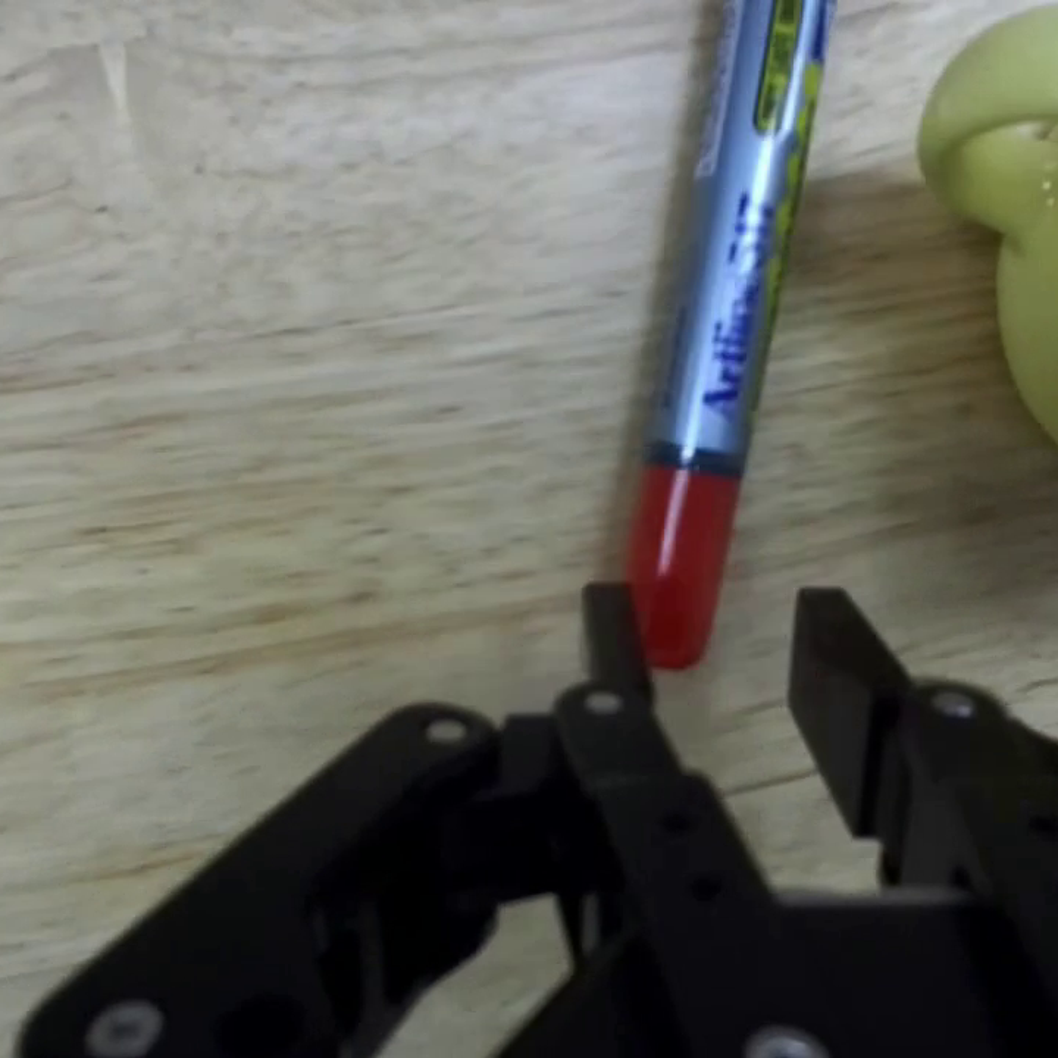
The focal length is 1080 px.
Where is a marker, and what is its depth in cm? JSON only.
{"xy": [748, 174], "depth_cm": 18.0}
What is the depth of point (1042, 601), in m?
0.219
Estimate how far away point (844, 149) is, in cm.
20.1
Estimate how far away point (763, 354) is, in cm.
18.7
